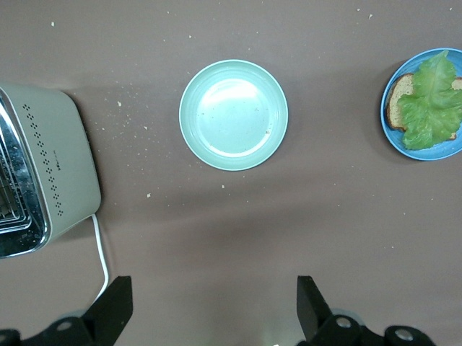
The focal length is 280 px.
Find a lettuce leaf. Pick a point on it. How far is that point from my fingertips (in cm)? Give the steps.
Where the fingertips would meet: pixel (215, 281), depth ≈ 16.4 cm
Lettuce leaf: pixel (430, 111), depth ≈ 48.9 cm
Forward = object depth − fingertip depth = 48.9 − 16.4 = 32.5 cm
Right of the fingertips ≈ 35.9 cm
Down from the fingertips ≈ -17.7 cm
Straight-line distance = √(forward² + right² + down²) = √(32.5² + 35.9² + (-17.7)²) = 51.6 cm
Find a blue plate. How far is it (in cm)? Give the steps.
Position in the image: (233, 106)
Opposite edges: (233, 60), (233, 170)
Span in the image = 170 − 60 = 110 px
True span ≈ 19.9 cm
Distance = focal length × true span ÷ span in the image = 280 × 19.9 ÷ 110 = 50.7 cm
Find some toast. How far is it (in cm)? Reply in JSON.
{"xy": [403, 86], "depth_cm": 49.7}
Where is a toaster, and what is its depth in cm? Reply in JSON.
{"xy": [50, 192], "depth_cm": 40.2}
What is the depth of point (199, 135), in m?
0.532
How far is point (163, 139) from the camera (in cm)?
54.1
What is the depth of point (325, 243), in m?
0.580
